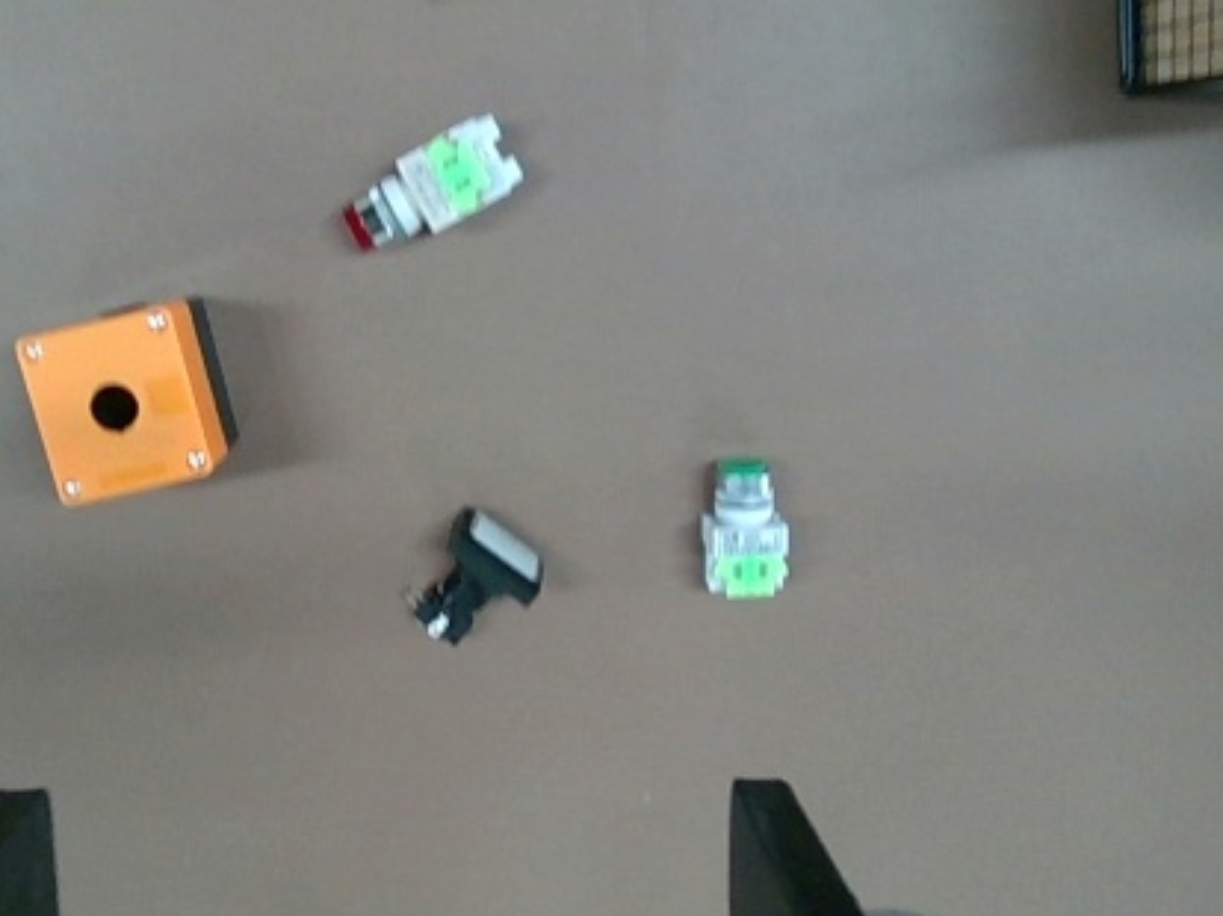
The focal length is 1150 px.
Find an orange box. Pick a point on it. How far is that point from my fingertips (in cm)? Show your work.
Where the fingertips would meet: at (401, 809), depth: about 16.4 cm
Orange box: at (125, 385), depth: about 50.4 cm
Forward = object depth - fingertip depth = 50.4 - 16.4 = 34.0 cm
Right of the fingertips: about -14.3 cm
Down from the fingertips: about -5.8 cm
Straight-line distance = sqrt(forward^2 + right^2 + down^2) = sqrt(34.0^2 + (-14.3)^2 + (-5.8)^2) = 37.3 cm
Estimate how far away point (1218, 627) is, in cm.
59.1
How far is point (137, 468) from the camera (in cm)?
51.0
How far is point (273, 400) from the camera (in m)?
0.569
